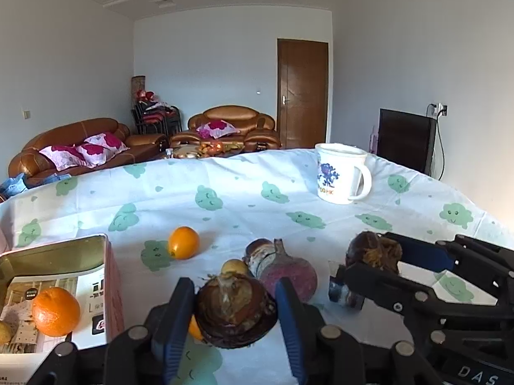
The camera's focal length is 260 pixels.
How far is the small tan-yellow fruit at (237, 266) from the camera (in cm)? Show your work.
True span ≈ 2.4 cm
Edge pixels: (222, 265), (247, 267)
Span in the image = √((247 − 222)² + (267 − 265)²) = 25 px
Distance from the camera = focal length × true span / span in the image = 260 × 2.4 / 25 = 25.0 cm
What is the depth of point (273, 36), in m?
3.443
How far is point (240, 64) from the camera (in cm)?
370.5
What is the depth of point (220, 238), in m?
0.329
